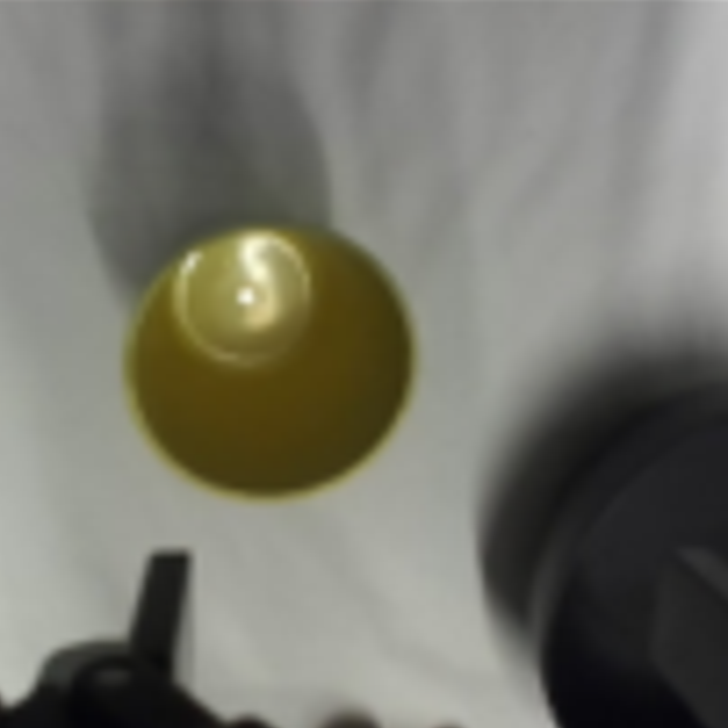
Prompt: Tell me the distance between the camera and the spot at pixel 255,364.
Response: 12.1 inches.

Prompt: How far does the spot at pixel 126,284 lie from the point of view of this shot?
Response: 11.7 inches.

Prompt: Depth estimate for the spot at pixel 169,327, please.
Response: 11.6 inches.

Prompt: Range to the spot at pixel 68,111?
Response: 11.0 inches.

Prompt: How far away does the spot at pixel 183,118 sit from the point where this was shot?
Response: 11.2 inches.

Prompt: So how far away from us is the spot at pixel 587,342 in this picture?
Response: 13.2 inches.

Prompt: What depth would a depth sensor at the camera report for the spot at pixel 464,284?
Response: 12.6 inches.

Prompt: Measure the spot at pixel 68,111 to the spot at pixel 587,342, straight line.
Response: 7.8 inches.

